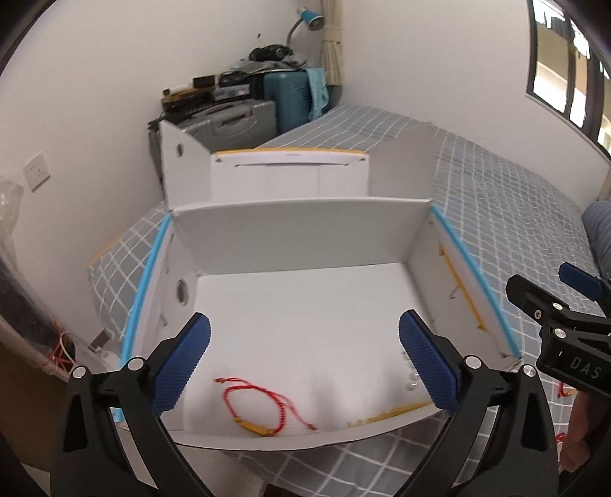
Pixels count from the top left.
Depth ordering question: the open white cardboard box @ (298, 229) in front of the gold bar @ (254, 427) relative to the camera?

no

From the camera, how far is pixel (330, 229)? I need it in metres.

0.293 metres

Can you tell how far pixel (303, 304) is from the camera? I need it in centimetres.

30.4 centimetres

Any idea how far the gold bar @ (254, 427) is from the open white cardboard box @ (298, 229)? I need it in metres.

0.236 metres

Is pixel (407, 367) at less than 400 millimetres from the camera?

yes

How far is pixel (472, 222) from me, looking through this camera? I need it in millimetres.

478 millimetres

